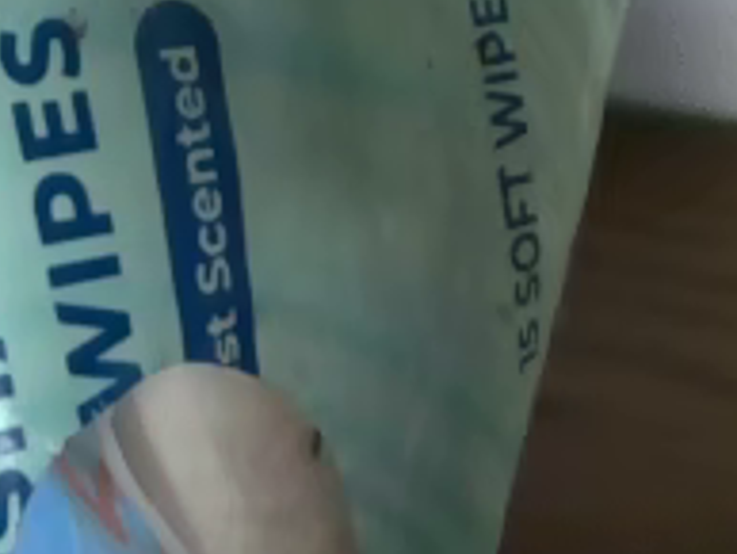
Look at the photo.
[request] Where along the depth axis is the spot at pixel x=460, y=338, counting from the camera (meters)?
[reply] 0.072 meters
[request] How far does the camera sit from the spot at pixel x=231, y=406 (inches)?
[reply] 2.6 inches
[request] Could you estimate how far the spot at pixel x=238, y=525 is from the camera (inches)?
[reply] 2.6 inches
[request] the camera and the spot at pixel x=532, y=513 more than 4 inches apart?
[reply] yes
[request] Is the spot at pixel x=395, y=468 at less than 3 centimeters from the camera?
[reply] no
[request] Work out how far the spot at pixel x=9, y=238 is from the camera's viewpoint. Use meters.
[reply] 0.064 meters
